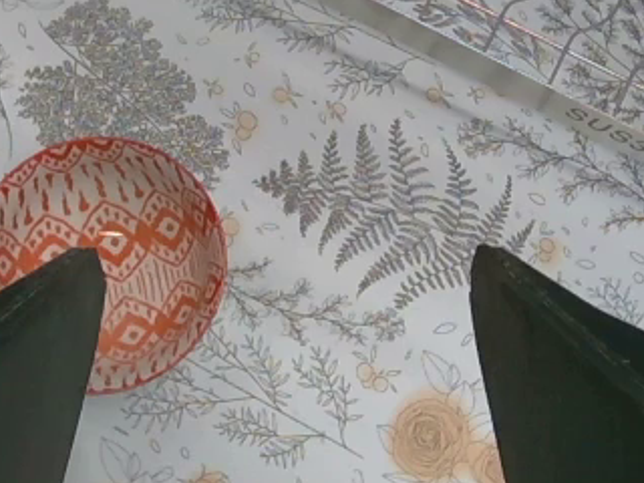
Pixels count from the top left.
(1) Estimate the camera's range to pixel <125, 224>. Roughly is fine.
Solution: about 41 cm
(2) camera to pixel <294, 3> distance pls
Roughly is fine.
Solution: about 45 cm
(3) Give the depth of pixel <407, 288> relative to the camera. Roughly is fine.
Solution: about 44 cm
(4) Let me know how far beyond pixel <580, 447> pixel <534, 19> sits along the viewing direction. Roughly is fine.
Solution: about 37 cm
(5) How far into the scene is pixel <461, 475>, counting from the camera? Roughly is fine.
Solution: about 43 cm
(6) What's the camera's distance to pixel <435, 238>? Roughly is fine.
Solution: about 44 cm
